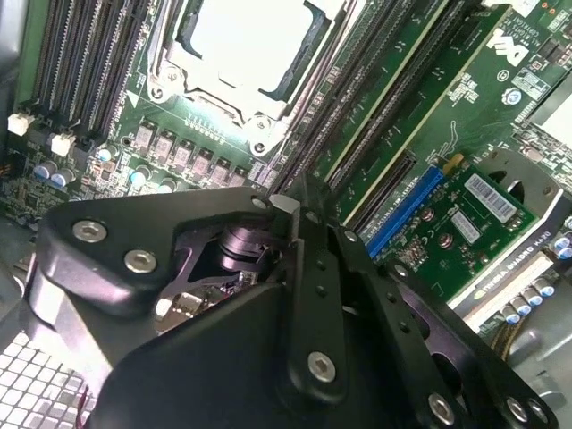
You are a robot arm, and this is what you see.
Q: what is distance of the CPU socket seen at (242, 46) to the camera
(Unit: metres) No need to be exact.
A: 0.15 m.
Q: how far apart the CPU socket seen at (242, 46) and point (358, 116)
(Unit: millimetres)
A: 63 mm.
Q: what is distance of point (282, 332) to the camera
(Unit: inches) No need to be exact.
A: 3 in.
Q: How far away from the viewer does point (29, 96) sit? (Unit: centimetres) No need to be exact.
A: 17 cm.
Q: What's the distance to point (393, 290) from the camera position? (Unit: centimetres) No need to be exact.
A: 10 cm.
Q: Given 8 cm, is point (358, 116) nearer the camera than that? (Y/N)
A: N.
